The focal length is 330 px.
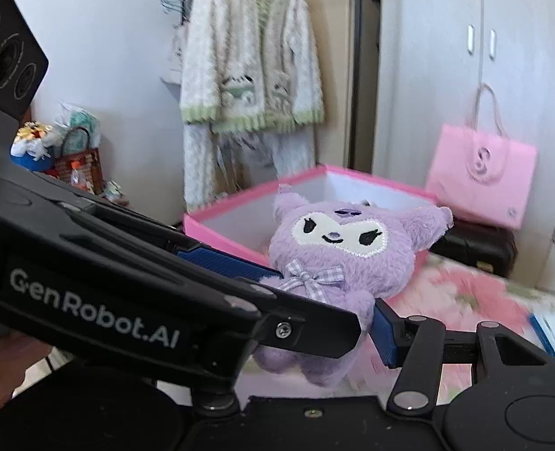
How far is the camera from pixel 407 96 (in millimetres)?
981

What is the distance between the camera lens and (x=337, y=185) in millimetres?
540

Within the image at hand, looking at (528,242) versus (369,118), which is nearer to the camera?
(528,242)

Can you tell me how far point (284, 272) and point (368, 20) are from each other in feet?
4.395

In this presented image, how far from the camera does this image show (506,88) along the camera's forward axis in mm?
764

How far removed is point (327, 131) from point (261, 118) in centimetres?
36.4

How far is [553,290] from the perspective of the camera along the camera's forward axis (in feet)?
2.768

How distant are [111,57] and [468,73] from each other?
144.1 cm

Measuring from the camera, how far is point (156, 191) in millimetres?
1621

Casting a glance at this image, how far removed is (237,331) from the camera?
67mm

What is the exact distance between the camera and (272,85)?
1116mm

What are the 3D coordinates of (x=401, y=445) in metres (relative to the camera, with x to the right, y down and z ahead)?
(0.019, 0.036, 0.043)

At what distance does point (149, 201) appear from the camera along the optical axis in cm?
160.5

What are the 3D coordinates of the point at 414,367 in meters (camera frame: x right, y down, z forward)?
(0.031, 0.033, 0.066)

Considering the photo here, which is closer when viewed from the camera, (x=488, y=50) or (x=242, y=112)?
(x=488, y=50)

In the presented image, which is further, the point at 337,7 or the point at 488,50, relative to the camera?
the point at 337,7

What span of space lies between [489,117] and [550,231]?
0.429 m

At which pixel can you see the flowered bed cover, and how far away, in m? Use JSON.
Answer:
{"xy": [476, 302], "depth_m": 0.378}
